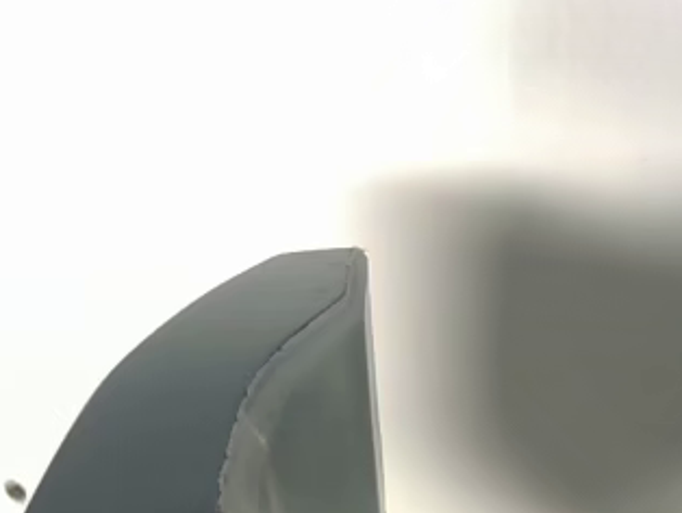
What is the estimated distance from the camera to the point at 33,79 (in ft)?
0.768

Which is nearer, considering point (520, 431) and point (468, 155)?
point (468, 155)

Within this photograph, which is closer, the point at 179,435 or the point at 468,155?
the point at 179,435

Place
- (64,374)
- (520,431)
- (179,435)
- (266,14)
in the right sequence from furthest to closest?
1. (64,374)
2. (520,431)
3. (266,14)
4. (179,435)

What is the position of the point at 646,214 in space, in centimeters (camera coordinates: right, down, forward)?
(7.5, -1.0, 20.8)

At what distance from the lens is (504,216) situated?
0.714 feet

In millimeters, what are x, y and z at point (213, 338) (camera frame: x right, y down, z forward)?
(-14, 9, 95)

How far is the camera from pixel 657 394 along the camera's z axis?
0.225 meters

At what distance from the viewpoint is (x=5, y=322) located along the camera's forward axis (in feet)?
0.891

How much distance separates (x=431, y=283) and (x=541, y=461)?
6.4 centimetres

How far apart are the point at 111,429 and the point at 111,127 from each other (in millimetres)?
164

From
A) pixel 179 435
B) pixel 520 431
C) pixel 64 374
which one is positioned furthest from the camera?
pixel 64 374

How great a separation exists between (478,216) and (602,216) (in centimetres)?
3.1

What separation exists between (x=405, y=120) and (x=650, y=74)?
0.058 meters

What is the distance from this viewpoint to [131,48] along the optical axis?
0.225 meters

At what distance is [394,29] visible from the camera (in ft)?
0.680

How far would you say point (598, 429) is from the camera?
0.233 metres

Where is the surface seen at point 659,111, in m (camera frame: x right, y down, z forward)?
(0.074, -0.033, 0.199)

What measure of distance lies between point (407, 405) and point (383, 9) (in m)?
0.110

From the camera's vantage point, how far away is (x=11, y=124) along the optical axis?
0.793 ft

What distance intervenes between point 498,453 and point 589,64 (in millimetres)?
112

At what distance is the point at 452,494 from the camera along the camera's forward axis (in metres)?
0.254

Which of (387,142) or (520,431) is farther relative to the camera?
(520,431)
